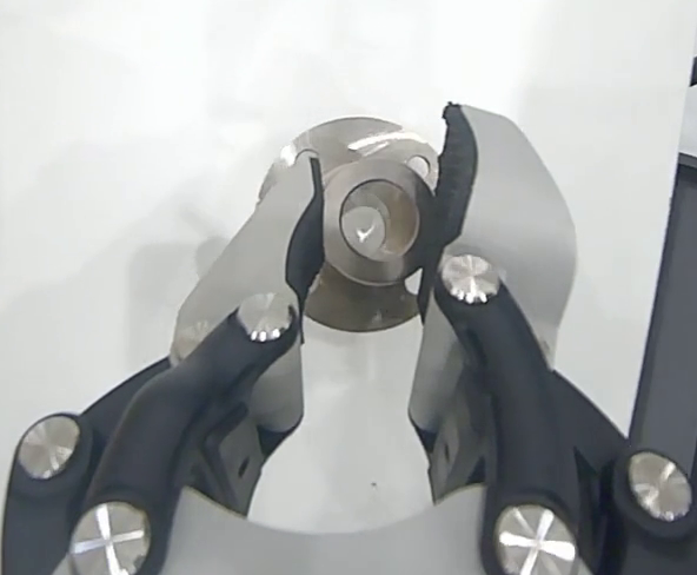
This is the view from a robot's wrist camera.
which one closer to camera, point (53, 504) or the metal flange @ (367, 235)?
point (53, 504)
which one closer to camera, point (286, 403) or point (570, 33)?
point (286, 403)
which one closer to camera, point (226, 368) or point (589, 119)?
point (226, 368)
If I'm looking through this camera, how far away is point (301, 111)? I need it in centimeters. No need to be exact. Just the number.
16
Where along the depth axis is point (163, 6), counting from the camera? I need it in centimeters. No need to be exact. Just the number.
15
